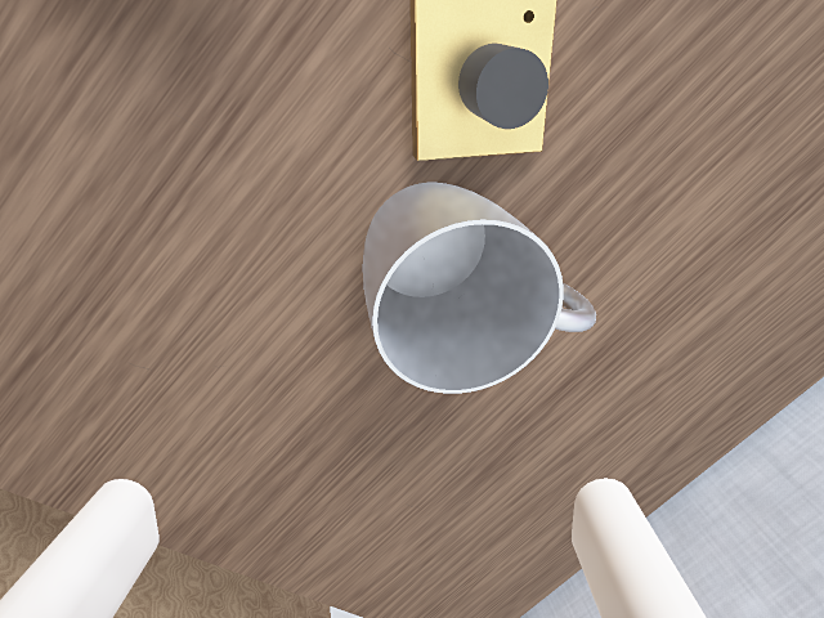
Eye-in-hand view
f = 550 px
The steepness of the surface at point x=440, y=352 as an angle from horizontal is 87 degrees.
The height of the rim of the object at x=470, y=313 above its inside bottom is 7.2 centimeters.
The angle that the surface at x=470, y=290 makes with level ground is 78 degrees.
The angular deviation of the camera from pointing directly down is 32 degrees.
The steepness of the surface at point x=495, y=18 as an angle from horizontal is 0 degrees.
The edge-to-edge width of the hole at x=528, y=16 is 0.5 centimeters.
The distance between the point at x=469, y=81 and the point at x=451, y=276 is 10.1 centimeters.
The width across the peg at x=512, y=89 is 3.0 centimeters.
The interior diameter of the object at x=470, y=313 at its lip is 7.5 centimeters.
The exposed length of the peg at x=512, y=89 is 2.5 centimeters.
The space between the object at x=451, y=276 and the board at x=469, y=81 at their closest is 1.1 centimeters.
